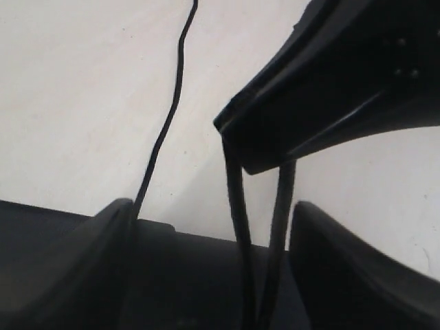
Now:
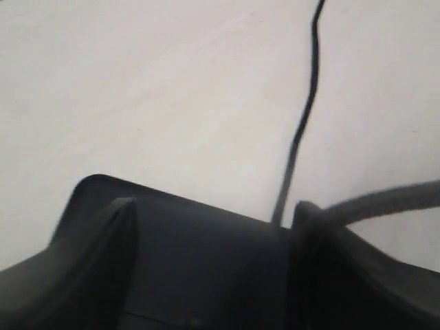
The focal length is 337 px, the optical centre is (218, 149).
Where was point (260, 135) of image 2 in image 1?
[124, 142]
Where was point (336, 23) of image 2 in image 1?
[200, 41]
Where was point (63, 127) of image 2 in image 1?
out of view
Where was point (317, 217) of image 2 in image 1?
on the gripper
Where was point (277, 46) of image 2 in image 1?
[144, 60]
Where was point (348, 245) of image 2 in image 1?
on the gripper
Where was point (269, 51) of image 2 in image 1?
[136, 65]
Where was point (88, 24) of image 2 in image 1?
out of view
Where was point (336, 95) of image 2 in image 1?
[196, 107]
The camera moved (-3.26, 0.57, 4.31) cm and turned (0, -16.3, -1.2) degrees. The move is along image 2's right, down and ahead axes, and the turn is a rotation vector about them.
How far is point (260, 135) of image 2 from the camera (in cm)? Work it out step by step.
Match in image 1: (124, 142)
Lens distortion: small
Corrected for the turn = (124, 142) rotated by (0, 16.3, 1.2) degrees = (222, 141)
Parallax in x = 222 - 260 = -38 px
Pixels from centre = 222 - 218 = 4 px
Depth = (focal length × move right - pixels from centre × move ahead) / parallax = (337 × (-3.26) - 4 × 4.31) / (-38) = (-1098.62 - 17.24) / (-38) = -1115.86 / (-38) = 29.4 cm
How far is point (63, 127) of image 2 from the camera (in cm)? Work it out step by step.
Match in image 1: out of view, so can't triangulate
Depth by eye ≈ 27.0 cm
